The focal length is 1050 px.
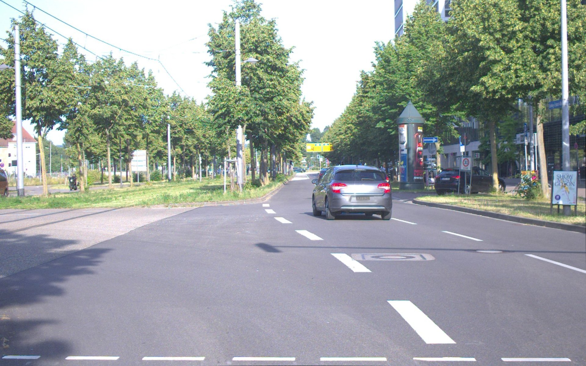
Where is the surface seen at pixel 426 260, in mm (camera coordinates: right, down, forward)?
(2152, 1283, 16654)

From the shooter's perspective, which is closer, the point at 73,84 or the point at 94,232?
the point at 94,232

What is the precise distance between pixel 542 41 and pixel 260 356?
3105 cm

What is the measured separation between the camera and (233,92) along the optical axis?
157 ft

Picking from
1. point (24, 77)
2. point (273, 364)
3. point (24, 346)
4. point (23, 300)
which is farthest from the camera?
point (24, 77)

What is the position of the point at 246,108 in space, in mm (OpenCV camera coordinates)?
(-2039, -3232, 48227)

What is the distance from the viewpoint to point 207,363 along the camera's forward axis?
802 cm

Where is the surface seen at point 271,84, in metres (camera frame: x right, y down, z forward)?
(-1.05, -5.12, 57.08)

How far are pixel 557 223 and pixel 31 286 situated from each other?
15.6 metres

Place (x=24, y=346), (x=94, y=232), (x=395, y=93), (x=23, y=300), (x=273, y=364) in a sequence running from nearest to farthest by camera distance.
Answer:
(x=273, y=364), (x=24, y=346), (x=23, y=300), (x=94, y=232), (x=395, y=93)

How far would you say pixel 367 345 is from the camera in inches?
348

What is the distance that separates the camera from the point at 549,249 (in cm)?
1884

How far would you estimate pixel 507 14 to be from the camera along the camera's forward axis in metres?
36.4

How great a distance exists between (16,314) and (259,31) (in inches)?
1873

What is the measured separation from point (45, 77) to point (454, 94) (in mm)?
24044

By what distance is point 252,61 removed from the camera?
56675mm

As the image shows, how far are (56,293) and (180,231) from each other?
11.0 meters

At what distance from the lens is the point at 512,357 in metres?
8.26

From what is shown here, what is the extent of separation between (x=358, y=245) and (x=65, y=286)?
25.2ft

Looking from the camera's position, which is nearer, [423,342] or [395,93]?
[423,342]

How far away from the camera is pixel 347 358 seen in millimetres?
8316

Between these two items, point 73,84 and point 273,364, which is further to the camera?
point 73,84

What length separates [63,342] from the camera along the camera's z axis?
912cm
